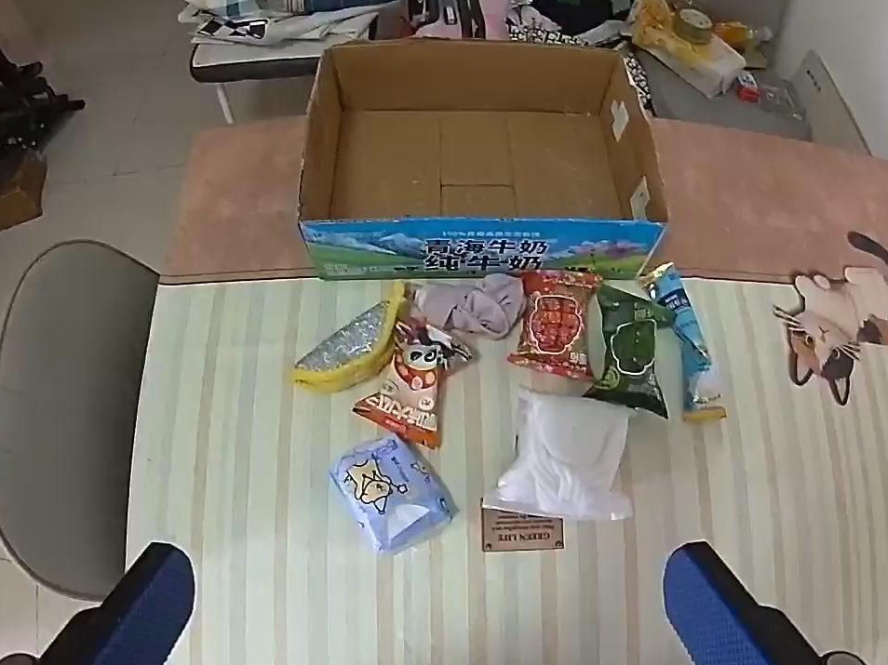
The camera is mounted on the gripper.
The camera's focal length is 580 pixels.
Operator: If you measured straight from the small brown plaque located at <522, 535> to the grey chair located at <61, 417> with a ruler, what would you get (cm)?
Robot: approximately 44.0 centimeters
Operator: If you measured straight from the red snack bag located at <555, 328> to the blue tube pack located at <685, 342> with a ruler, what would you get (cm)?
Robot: approximately 14.1 centimeters
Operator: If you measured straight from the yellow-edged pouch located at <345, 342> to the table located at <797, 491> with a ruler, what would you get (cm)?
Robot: approximately 47.3 centimeters
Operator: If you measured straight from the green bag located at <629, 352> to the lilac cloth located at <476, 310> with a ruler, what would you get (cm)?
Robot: approximately 14.4 centimeters
